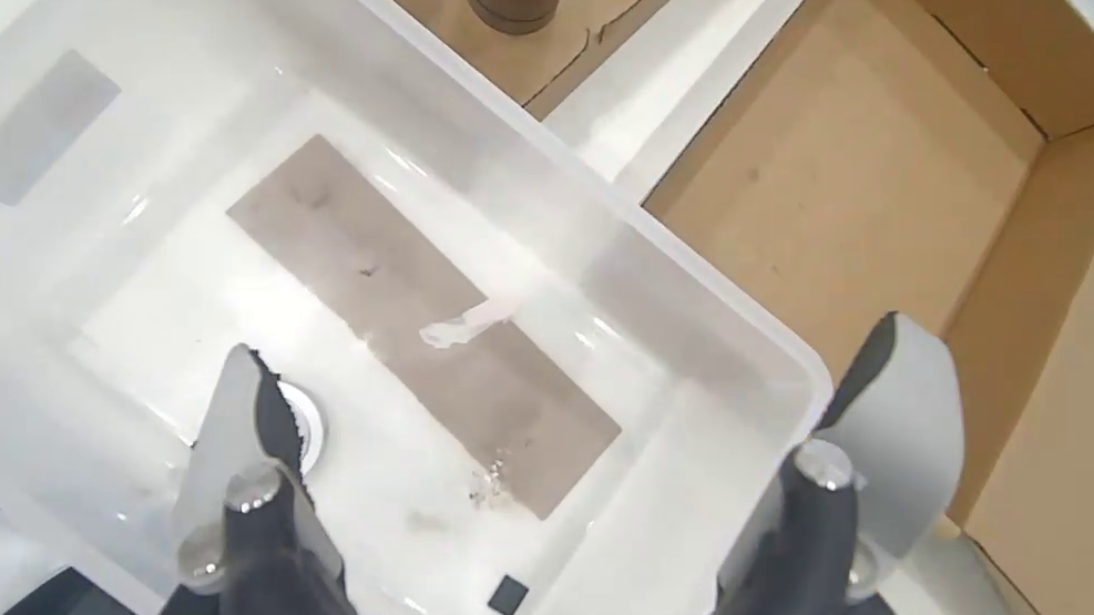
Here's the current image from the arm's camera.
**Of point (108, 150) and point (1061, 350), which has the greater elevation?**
Point (1061, 350)

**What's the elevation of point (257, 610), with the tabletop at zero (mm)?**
190mm

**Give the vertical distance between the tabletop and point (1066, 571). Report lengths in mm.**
47mm

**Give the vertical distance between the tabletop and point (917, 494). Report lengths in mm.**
196mm

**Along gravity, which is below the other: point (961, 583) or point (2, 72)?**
Point (961, 583)

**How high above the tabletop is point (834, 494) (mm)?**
198mm

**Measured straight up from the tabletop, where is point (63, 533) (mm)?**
90mm

